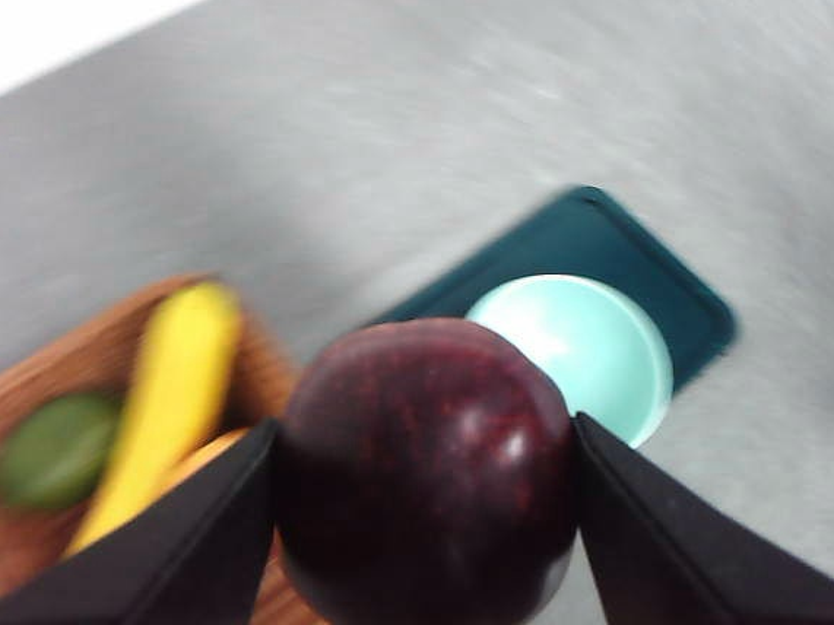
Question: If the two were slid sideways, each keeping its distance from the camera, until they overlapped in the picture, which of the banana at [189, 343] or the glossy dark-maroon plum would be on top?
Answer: The glossy dark-maroon plum

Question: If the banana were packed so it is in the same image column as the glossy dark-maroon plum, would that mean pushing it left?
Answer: No

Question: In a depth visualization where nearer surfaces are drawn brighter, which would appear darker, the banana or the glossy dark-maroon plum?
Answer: The banana

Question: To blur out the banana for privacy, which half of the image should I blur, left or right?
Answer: Left

